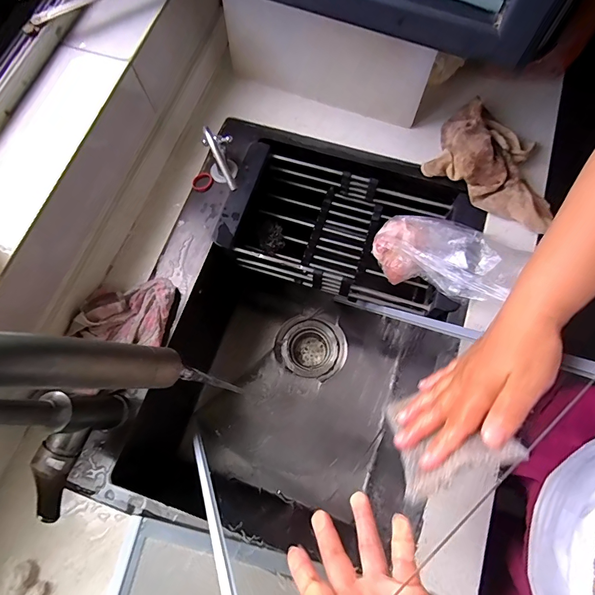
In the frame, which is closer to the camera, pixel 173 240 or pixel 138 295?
pixel 138 295

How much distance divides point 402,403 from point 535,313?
149 millimetres

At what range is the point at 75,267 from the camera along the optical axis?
20.50 inches

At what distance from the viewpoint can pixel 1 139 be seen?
0.485m

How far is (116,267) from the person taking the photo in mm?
562

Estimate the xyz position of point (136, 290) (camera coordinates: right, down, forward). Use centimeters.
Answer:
(-22.2, -1.0, 53.1)

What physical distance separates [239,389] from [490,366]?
0.495 metres

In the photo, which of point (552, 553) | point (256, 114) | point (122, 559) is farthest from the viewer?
point (256, 114)

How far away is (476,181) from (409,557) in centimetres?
49.2

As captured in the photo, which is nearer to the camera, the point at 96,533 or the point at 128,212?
the point at 96,533

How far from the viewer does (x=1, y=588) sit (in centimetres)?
42.1

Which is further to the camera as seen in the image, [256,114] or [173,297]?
[256,114]

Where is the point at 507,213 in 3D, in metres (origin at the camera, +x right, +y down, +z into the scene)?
(0.303, -0.121, 0.554)

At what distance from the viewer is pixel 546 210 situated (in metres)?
0.568

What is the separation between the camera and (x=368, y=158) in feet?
2.014

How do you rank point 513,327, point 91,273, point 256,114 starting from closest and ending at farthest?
1. point 513,327
2. point 91,273
3. point 256,114

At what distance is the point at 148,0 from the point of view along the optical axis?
0.535 metres

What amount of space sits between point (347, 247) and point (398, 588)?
0.478 m

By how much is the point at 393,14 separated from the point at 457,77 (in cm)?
24.8

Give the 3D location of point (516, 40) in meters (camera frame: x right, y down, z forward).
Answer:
(0.230, -0.271, 0.404)

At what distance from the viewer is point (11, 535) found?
44.7 cm

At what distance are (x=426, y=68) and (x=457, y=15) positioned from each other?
0.461ft

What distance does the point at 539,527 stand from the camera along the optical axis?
368 mm
